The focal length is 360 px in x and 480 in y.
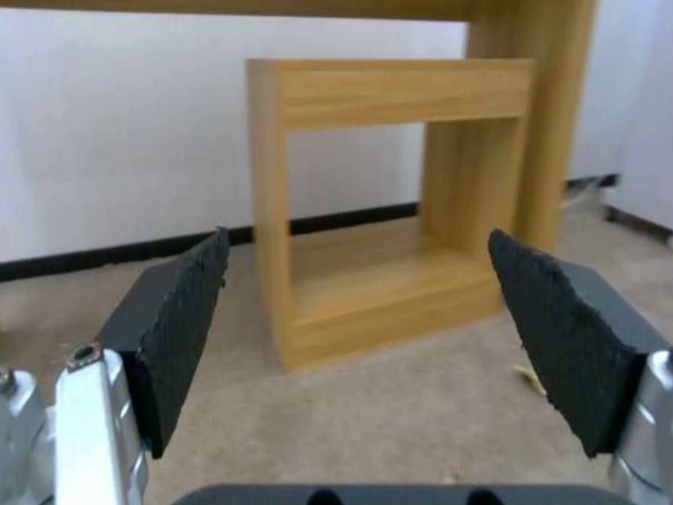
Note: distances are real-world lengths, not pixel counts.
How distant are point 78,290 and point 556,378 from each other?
1.167m

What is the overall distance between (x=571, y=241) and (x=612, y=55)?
0.730 meters

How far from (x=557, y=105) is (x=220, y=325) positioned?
2.674 ft

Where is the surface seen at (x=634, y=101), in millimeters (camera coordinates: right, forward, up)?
(1316, 1606, 500)

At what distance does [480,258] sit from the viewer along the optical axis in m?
0.879

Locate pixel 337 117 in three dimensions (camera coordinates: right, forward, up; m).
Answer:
(0.000, 0.613, 0.172)

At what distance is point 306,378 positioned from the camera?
719mm

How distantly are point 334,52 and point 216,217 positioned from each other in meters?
0.557

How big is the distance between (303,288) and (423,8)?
2.123ft

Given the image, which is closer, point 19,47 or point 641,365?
point 641,365

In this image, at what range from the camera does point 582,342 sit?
91 millimetres

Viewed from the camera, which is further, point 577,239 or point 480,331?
point 577,239

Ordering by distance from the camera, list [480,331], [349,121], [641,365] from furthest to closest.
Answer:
[480,331] → [349,121] → [641,365]

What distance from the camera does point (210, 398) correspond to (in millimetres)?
681

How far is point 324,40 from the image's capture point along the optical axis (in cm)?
113.1

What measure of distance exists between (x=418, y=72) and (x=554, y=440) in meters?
0.527

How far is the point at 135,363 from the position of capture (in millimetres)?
79

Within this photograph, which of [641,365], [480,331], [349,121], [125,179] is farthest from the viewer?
[125,179]

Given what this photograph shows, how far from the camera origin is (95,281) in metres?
1.019

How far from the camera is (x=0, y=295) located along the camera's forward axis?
0.941 meters

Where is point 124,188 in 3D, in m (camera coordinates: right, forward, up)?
(-0.648, 1.080, 0.146)

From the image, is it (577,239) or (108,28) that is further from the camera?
(577,239)

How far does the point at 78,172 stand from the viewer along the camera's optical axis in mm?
1031
